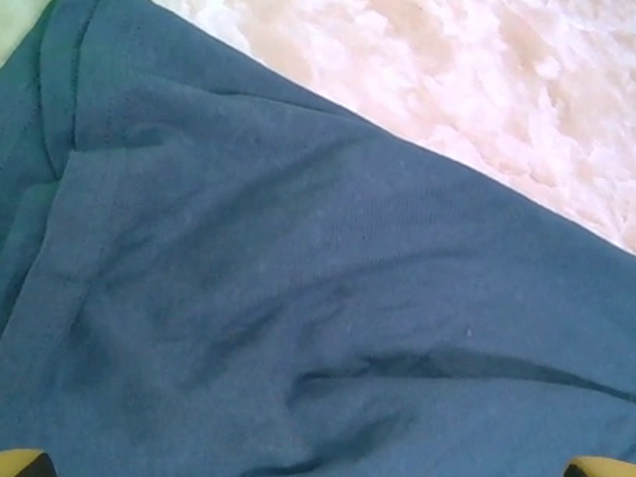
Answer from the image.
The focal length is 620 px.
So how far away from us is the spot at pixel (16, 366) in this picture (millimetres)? 187 millimetres.
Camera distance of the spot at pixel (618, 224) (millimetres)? 373 millimetres.
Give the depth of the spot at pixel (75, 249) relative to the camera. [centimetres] 20.8 centimetres.
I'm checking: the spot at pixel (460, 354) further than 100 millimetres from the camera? Yes.
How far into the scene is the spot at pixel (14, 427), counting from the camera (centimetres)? 18.2 centimetres.
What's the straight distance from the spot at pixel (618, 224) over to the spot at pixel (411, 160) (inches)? 6.4 inches.
